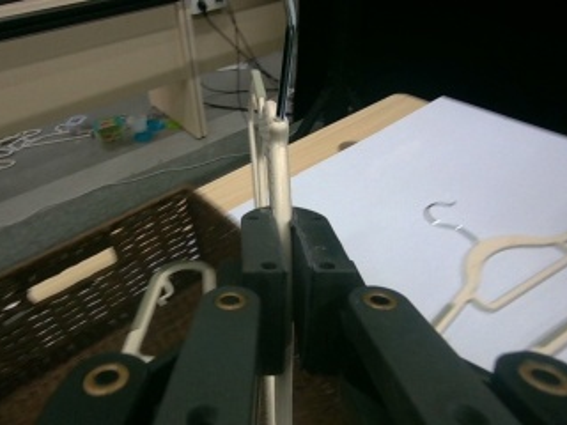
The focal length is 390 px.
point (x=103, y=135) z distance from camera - 1902 mm
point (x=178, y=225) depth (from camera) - 397 mm
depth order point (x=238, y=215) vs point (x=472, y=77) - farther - point (x=472, y=77)
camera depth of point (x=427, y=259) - 471 mm
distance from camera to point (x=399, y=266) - 461 mm
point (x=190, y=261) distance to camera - 429 mm
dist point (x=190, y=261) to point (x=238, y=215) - 122 mm
